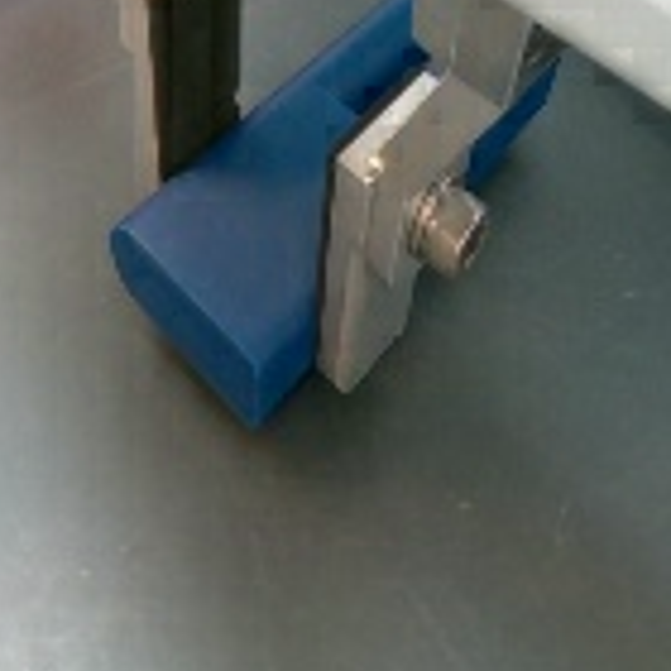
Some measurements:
(1) The spot at 510,50 is how far from the camera?
Solution: 10.5 centimetres.
(2) From where this photo was taken, how far away is the spot at 174,361?
Solution: 14.8 centimetres.
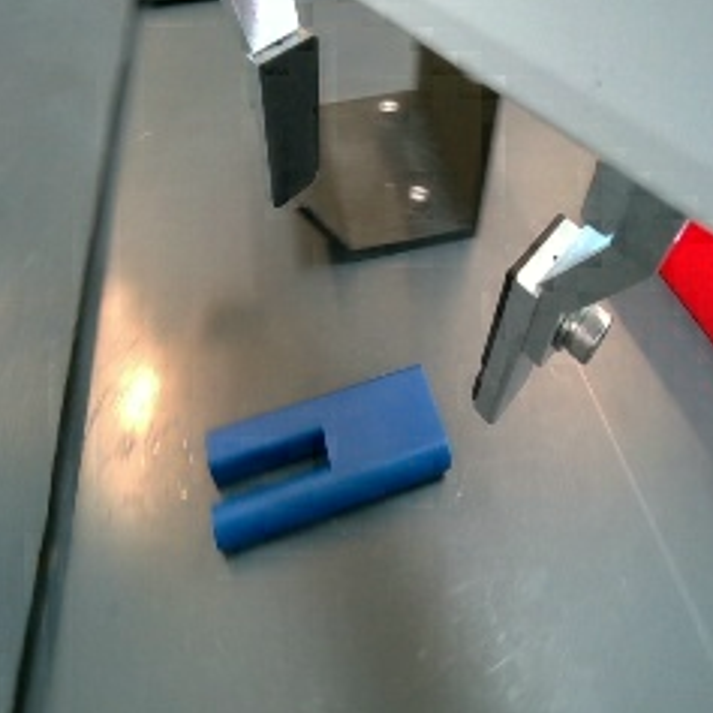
(3) The spot at 419,416 is how far from the camera?
Solution: 20.6 centimetres.
(4) From where this photo was taken, how far away is the spot at 386,464?
Solution: 19.6 centimetres.
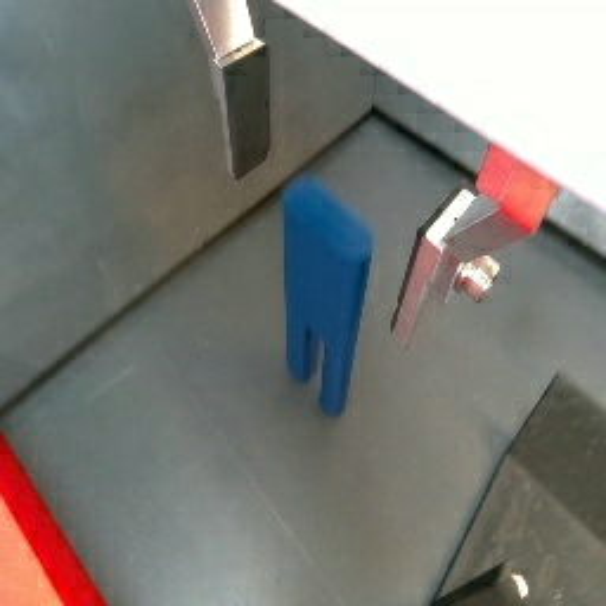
(5) The spot at 387,173 is how far from the camera?
Solution: 31.2 centimetres.
(6) From where this photo was taken, how far away is the spot at 529,368?
Solution: 22.7 centimetres.
